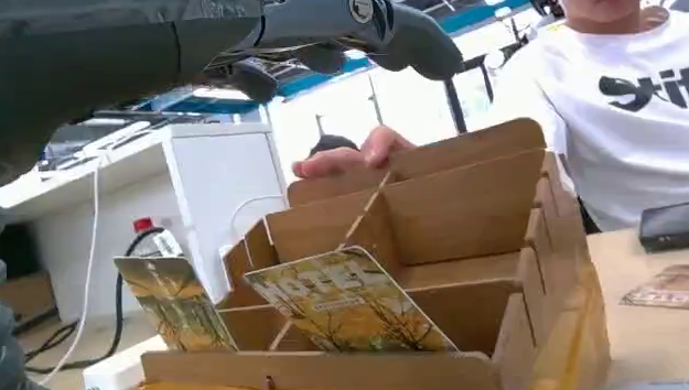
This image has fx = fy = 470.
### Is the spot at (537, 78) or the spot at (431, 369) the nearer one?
the spot at (431, 369)

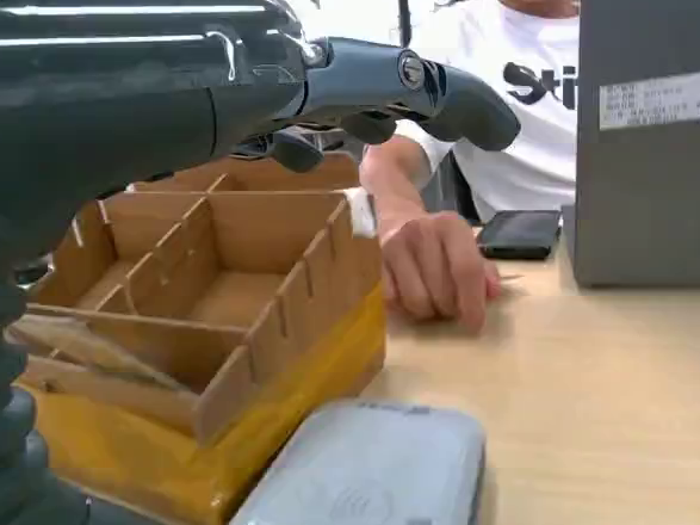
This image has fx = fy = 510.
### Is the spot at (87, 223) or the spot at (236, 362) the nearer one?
the spot at (236, 362)

